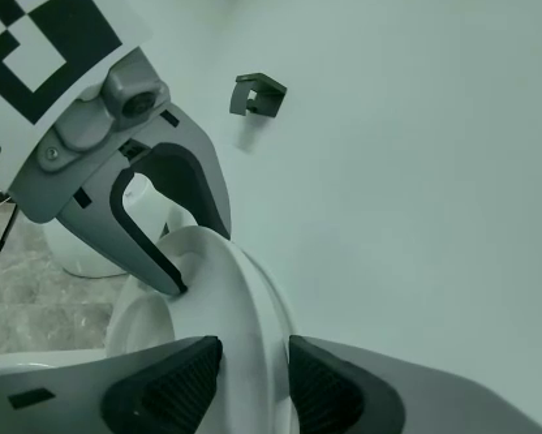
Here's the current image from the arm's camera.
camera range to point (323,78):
48 centimetres
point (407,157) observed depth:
33 centimetres
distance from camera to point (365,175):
39 centimetres
